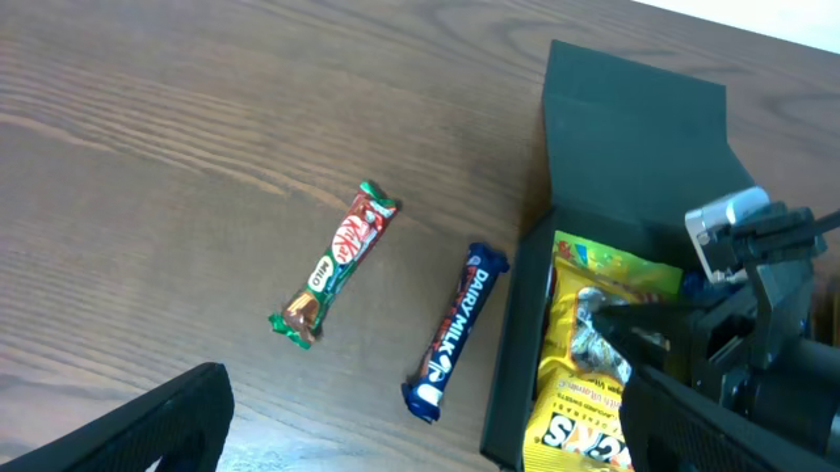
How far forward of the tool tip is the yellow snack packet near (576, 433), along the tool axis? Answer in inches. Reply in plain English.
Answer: The fingertips would come level with the yellow snack packet near (576, 433) after a forward move of 4.2 inches.
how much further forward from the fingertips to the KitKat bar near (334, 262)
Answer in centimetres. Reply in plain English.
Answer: The axial distance from the jaws to the KitKat bar near (334, 262) is 21.8 centimetres.
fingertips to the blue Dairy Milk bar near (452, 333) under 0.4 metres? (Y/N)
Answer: Y
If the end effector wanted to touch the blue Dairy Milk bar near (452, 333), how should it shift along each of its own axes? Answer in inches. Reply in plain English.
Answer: The hand-frame displacement from the fingertips to the blue Dairy Milk bar near (452, 333) is 0.9 inches right, 5.3 inches down and 7.3 inches forward.
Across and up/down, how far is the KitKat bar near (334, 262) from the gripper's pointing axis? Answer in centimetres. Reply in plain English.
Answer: To center the KitKat bar near (334, 262) on the tool axis, the gripper moves 6.9 centimetres left and 9.3 centimetres down.
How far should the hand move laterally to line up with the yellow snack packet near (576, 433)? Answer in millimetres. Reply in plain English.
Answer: To be in line with the yellow snack packet near (576, 433), the fingertips should slide 93 millimetres right.
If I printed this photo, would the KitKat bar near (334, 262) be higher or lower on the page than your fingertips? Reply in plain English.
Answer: The KitKat bar near (334, 262) is higher in the photo.
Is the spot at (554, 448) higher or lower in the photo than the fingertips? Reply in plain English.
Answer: The spot at (554, 448) is lower in the photo.
